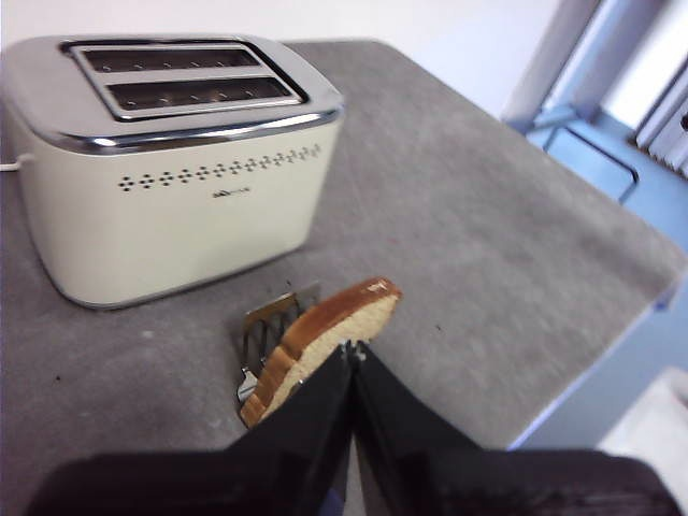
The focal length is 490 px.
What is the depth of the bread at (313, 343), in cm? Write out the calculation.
True size ≈ 11.9 cm
Endpoints: (257, 385), (393, 285)
Size in pixels = √((393 - 257)² + (385 - 285)²) = 169 px
Distance from the camera = focal length · true size / size in pixels = 490 · 11.9 / 169 = 34.5 cm
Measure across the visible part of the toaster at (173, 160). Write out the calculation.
True size ≈ 22.5 cm
Endpoints: (172, 35), (175, 290)
Size in pixels = √((175 - 172)² + (290 - 35)²) = 255 px
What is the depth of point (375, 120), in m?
0.829
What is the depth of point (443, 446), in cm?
8.0
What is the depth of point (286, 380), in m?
0.328
